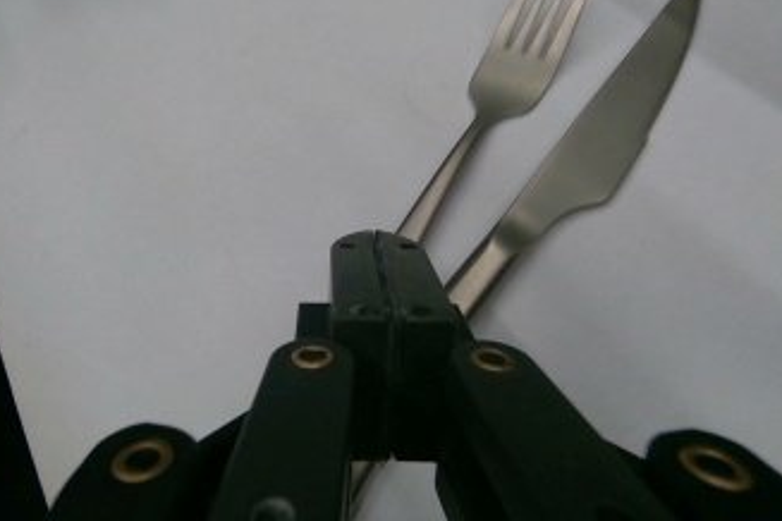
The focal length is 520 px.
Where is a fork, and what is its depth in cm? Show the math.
Pixel: (527, 48)
Opposite edges: (472, 77), (532, 107)
Size in the image = √((532 - 472)² + (107 - 77)²) = 67 px
Physical size ≈ 2.2 cm
Distance from the camera = focal length · physical size / size in the image = 520 · 2.2 / 67 = 17.1 cm
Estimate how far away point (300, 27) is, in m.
0.197
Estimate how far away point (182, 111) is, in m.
0.187
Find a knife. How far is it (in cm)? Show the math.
Pixel: (582, 170)
Opposite edges: (568, 132), (623, 175)
Size in the image = √((623 - 568)² + (175 - 132)²) = 70 px
Physical size ≈ 2.0 cm
Distance from the camera = focal length · physical size / size in the image = 520 · 2.0 / 70 = 14.9 cm
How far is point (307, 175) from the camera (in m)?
0.165
